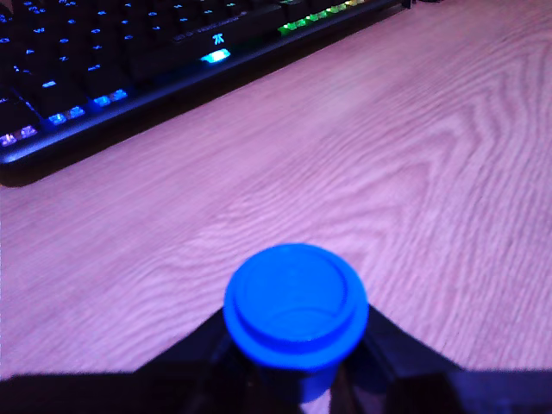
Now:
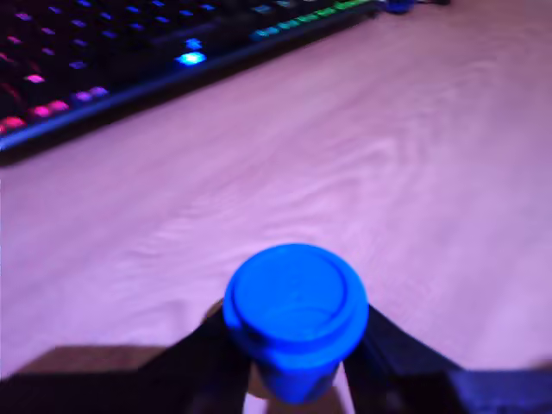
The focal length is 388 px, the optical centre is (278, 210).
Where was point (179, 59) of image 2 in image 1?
[205, 58]
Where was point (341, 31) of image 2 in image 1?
[377, 23]
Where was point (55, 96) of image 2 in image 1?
[73, 102]
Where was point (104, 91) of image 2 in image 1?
[126, 95]
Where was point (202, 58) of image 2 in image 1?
[229, 56]
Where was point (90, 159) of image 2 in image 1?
[115, 169]
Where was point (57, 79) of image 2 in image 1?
[75, 84]
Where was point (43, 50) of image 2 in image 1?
[60, 59]
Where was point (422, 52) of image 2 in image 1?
[471, 31]
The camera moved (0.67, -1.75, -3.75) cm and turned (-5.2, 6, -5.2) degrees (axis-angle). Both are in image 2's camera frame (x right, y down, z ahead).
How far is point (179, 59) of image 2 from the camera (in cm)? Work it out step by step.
Match in image 1: (205, 58)
Lens distortion: small
Without the rotation = (205, 58) rotated by (5.2, -6, 5.2) degrees = (175, 3)
Disparity in y = 3 - 59 = -56 px
Pixels from centre = 3 - 210 = -207 px
Depth = (focal length · move down - pixels from centre · move ahead) / disparity = (388 · (-1.75) - (-207) · (-3.75)) / (-56) = (-679 - 776.25) / (-56) = -1455.25 / (-56) = 26.0 cm
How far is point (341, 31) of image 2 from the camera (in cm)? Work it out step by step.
Match in image 1: (377, 23)
Lens distortion: small
Without the rotation = (377, 23) rotated by (5.2, -6, 5.2) degrees = (357, -9)
Disparity in y = -9 - 31 = -40 px
Pixels from centre = -9 - 210 = -219 px
Depth = (focal length · move down - pixels from centre · move ahead) / disparity = (388 · (-1.75) - (-219) · (-3.75)) / (-40) = (-679 - 821.25) / (-40) = -1500.25 / (-40) = 37.5 cm
